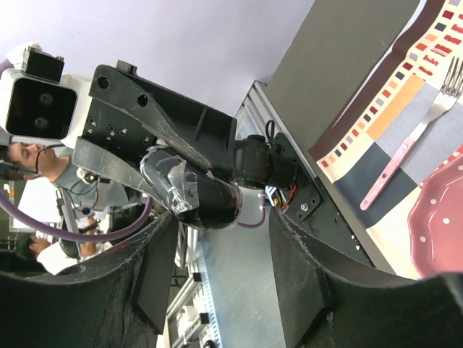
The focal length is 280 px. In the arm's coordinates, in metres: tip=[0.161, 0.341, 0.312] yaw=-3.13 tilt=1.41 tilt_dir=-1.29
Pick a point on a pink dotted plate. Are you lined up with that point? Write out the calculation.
Pink dotted plate: at (436, 214)
Spot straight below the gripper: (224, 214)
Offset right in the picture ≈ -0.021 m, ignoring height (the point only appears right of the landing spot because of the viewpoint)
Offset up in the picture ≈ 0.043 m
Picture right, in the arm's axes = (cos(yaw), sin(yaw)) = (cos(-3.13), sin(-3.13)) = (-1.000, -0.012)
Picture up, in the arm's axes = (-sin(yaw), cos(yaw)) = (0.012, -1.000)
Move = offset right × picture right + offset up × picture up = -0.021 × (-1.000, -0.012) + 0.043 × (0.012, -1.000) = (0.022, -0.043) m
Target = tip + move = (0.161, 0.341) + (0.022, -0.043) = (0.183, 0.298) m
Length of the move = √(0.022² + (-0.043)²) = 0.048 m
Lined up (within 0.02 m)? 0.048 ≥ 0.02, so no
